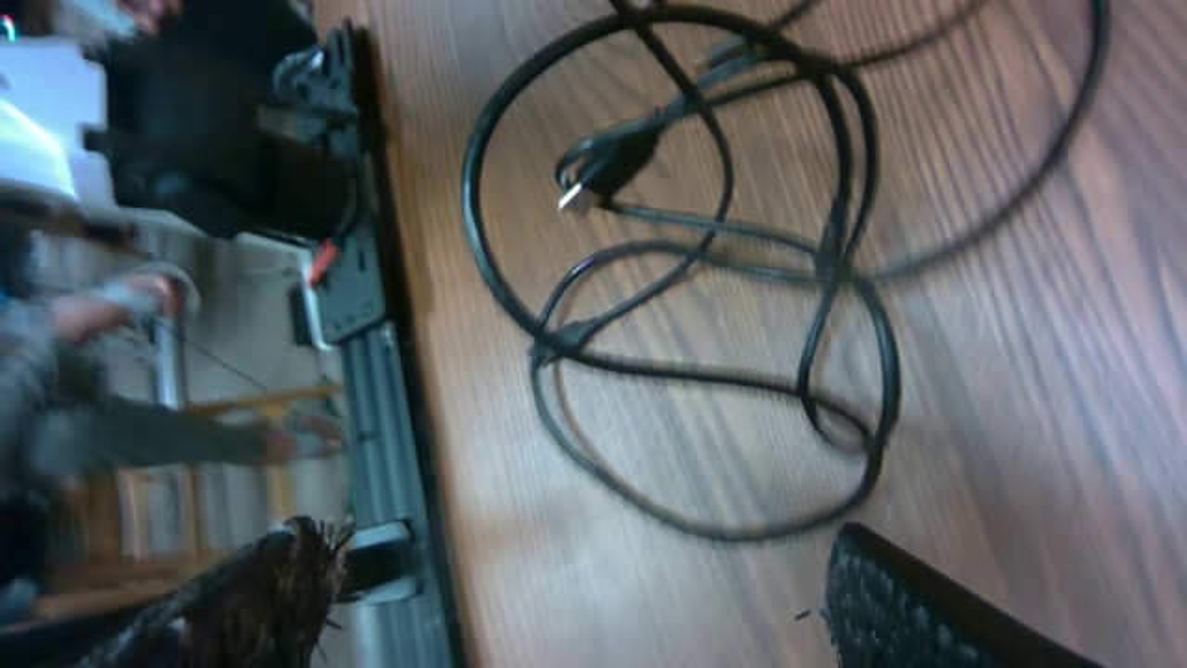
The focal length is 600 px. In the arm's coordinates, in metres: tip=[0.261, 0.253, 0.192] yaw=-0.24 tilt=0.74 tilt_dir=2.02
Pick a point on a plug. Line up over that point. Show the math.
Plug: at (596, 192)
Where the gripper would land: (819, 457)
Offset right in the image: about -0.118 m
Offset up in the image: about 0.144 m
Image right, in the arm's axes = (cos(yaw), sin(yaw)) = (cos(-0.24), sin(-0.24)) = (0.971, -0.238)
Image up, in the arm's axes = (-sin(yaw), cos(yaw)) = (0.238, 0.971)
Move = offset right * image right + offset up * image up = -0.118 * (0.971, -0.238) + 0.144 * (0.238, 0.971) = (-0.080, 0.168) m
New position = tip + move = (0.261, 0.253) + (-0.080, 0.168) = (0.181, 0.421) m
Distance to move = sqrt((-0.080)^2 + 0.168^2) = 0.186 m
Lined up before moving (within 0.02 m)? 0.186 >= 0.02, so no
